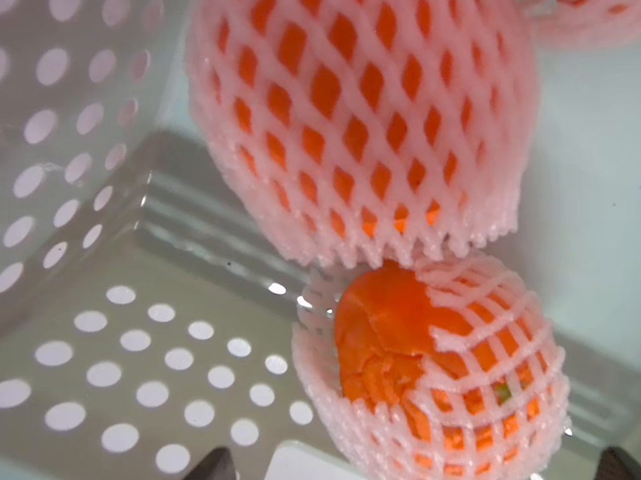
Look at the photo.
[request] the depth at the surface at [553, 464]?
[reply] Roughly 17.7 cm.
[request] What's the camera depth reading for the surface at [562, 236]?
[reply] Roughly 15.0 cm.
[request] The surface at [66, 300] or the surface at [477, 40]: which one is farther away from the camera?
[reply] The surface at [66, 300].
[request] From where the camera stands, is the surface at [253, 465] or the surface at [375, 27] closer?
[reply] The surface at [375, 27].
